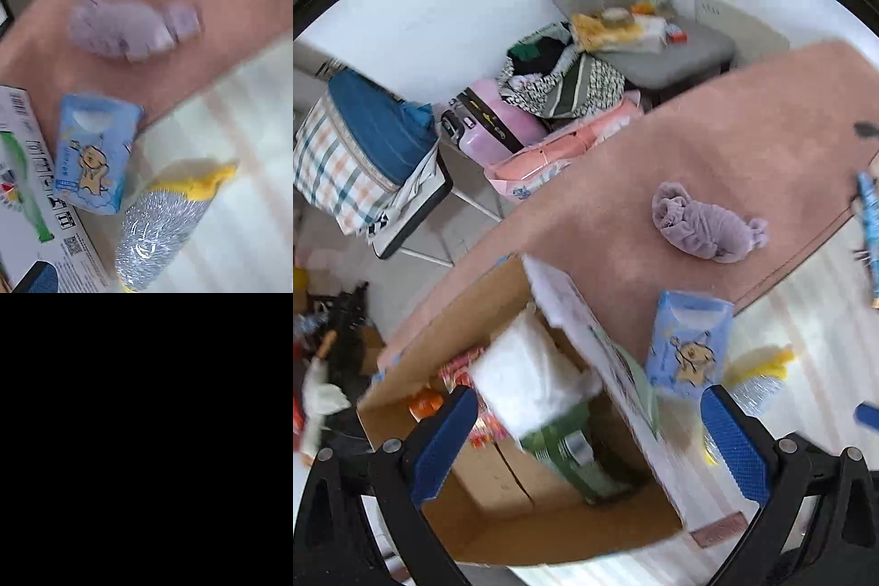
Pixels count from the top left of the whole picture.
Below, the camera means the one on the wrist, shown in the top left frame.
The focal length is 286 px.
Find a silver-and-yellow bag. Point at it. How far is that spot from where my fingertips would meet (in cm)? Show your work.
Where the fingertips would meet: at (177, 260), depth: about 12.9 cm
Silver-and-yellow bag: at (163, 225), depth: about 21.7 cm
Ahead = object depth - fingertip depth = 21.7 - 12.9 = 8.8 cm
Right of the fingertips: about -1.0 cm
Down from the fingertips: about -0.3 cm
Total distance = sqrt(ahead^2 + right^2 + down^2) = sqrt(8.8^2 + (-1.0)^2 + (-0.3)^2) = 8.9 cm
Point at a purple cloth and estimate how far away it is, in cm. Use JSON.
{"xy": [130, 26], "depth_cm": 20.6}
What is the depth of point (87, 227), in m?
0.290
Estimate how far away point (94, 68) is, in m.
0.265
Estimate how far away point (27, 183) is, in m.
0.232
